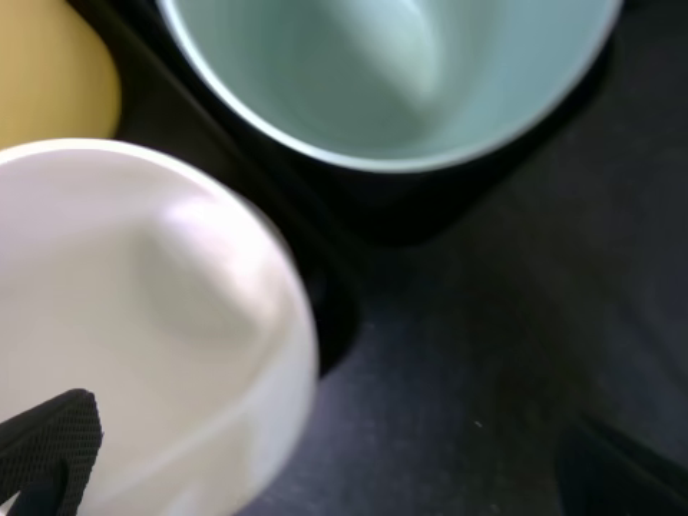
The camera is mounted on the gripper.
1. From this vantage point, how far off is pixel (230, 174), in mm? No need to be exact.
It's 158 mm away.
2. For this image, determine the depth of pixel (218, 334). Use mm. No need to be exact.
Its depth is about 162 mm.
3. Compute the depth of pixel (121, 106) in camera coordinates. Use mm. No need to be exact.
154 mm or so.
4. depth from camera for pixel (257, 318)
Use mm. No need to be exact.
Approximately 162 mm.
5. Estimate the camera's range to pixel (556, 125). Use mm. No need to be exact.
It's about 159 mm away.
6. Checking: how far is pixel (324, 214) from pixel (257, 318), in mm? No need to be exact.
Close to 43 mm.
7. What's the camera's distance to pixel (324, 214), in mm? No need to be exact.
Around 161 mm.
